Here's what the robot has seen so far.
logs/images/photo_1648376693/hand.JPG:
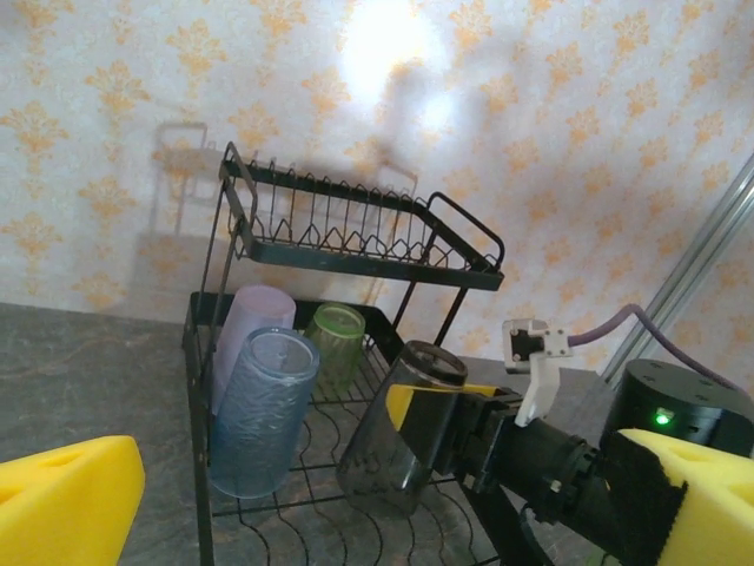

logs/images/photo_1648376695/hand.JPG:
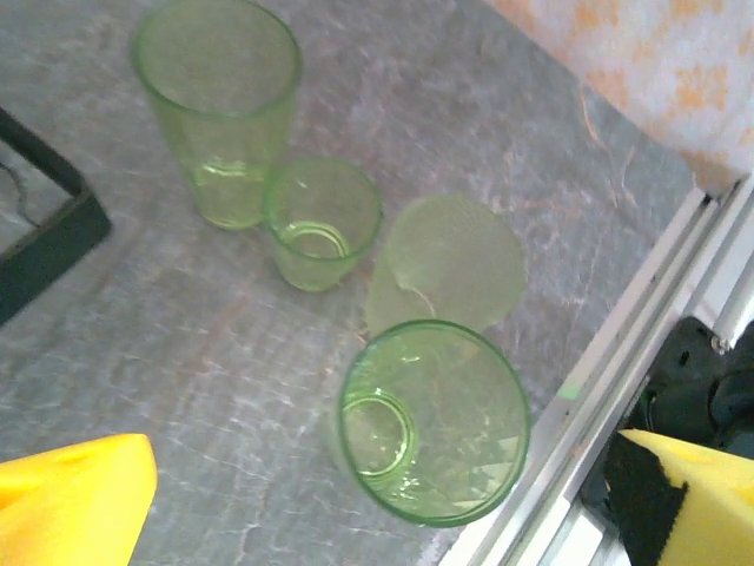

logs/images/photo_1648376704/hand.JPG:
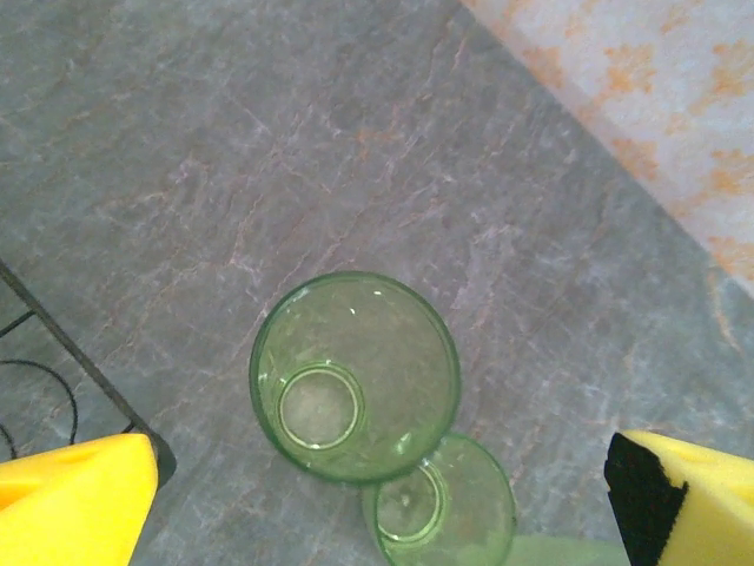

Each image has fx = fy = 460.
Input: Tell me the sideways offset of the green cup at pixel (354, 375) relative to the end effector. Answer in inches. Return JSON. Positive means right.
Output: {"right_in": -0.6}
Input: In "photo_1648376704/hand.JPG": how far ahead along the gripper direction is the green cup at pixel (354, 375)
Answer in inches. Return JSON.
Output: {"answer_in": 7.4}
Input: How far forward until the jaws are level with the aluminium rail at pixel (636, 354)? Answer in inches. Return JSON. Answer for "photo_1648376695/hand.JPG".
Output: {"answer_in": 10.0}
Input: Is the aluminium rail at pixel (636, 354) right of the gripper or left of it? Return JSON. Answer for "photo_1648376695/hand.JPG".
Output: {"answer": "right"}
